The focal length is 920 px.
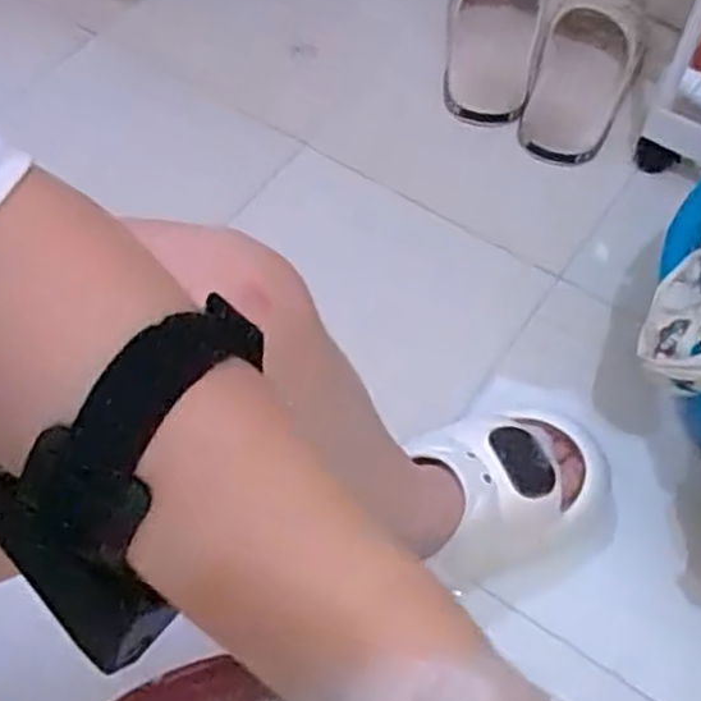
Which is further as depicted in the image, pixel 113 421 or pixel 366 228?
pixel 366 228

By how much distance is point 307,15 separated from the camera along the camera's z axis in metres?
1.082

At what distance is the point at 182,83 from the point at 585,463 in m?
0.635

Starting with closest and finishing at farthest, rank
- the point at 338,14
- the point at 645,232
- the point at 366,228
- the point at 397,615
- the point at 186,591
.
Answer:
the point at 397,615
the point at 186,591
the point at 645,232
the point at 366,228
the point at 338,14

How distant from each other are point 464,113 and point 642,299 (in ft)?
0.931

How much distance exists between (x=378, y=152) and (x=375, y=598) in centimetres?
77.4

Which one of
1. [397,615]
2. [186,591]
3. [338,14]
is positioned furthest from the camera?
[338,14]

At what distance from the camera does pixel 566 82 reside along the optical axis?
961 millimetres

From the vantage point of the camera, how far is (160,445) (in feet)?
0.770

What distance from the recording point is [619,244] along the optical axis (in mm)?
870

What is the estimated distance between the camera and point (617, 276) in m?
0.844

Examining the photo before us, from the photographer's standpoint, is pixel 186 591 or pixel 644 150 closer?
pixel 186 591

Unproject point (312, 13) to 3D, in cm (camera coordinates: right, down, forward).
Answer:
(-4.5, -39.7, 108.3)

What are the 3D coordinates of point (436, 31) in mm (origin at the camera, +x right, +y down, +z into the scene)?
(95, -351, 1012)

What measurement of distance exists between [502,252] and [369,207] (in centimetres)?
14.9

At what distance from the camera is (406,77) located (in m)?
0.990

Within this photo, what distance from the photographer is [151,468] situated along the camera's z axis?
235 millimetres

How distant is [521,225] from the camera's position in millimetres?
898

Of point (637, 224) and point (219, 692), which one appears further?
point (637, 224)

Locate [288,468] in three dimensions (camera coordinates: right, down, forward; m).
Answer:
(-0.016, 0.030, 0.235)

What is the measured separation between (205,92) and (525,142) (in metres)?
0.367

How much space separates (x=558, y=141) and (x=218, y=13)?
458mm

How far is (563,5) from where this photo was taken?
100.1 centimetres
